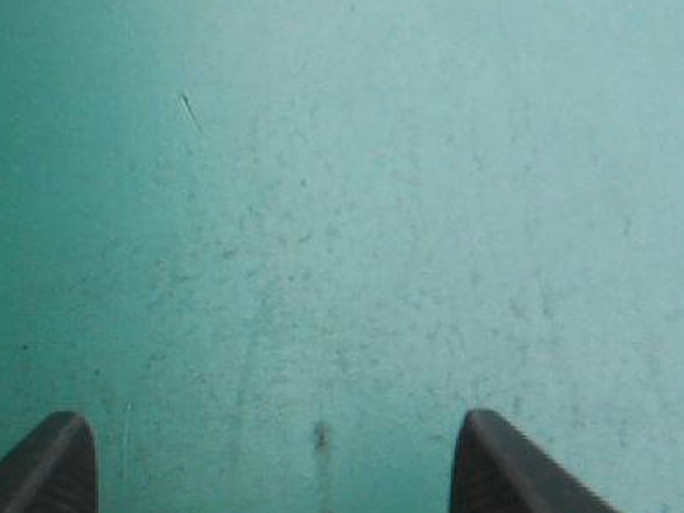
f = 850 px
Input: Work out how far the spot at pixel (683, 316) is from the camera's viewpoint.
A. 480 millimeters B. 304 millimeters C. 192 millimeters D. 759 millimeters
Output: B. 304 millimeters
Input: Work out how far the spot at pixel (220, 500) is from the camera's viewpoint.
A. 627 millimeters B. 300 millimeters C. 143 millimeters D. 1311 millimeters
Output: B. 300 millimeters
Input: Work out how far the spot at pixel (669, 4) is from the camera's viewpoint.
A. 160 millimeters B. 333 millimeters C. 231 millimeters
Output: B. 333 millimeters
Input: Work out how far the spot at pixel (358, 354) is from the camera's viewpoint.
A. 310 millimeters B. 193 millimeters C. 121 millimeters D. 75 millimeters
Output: A. 310 millimeters
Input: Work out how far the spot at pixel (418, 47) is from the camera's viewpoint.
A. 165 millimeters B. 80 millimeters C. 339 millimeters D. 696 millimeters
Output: C. 339 millimeters
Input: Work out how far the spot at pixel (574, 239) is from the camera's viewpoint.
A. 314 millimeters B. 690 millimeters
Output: A. 314 millimeters
